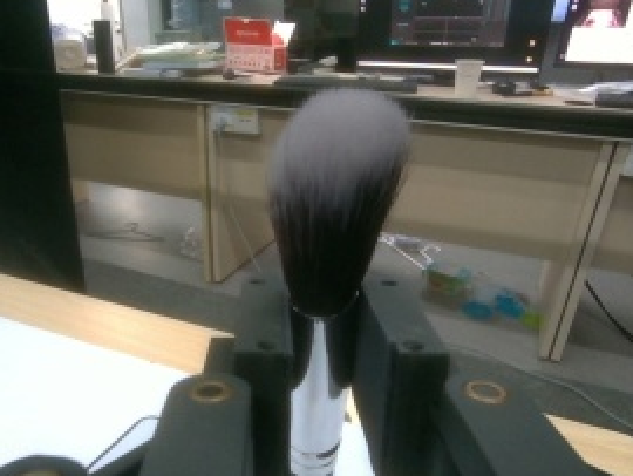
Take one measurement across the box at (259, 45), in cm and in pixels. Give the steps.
Physical size ≈ 21.6 cm
Opposite edges: (226, 42), (287, 48)
Apparent size = √((287 - 226)² + (48 - 42)²) = 61 px
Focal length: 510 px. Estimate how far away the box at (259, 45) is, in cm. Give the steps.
Distance = focal length · physical size / apparent size = 510 · 21.6 / 61 = 180.6 cm
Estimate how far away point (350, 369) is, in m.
0.09
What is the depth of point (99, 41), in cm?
177.1
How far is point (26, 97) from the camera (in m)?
1.29
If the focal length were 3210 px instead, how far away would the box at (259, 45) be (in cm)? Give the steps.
Distance = focal length · physical size / apparent size = 3210 · 21.6 / 61 = 1136.7 cm
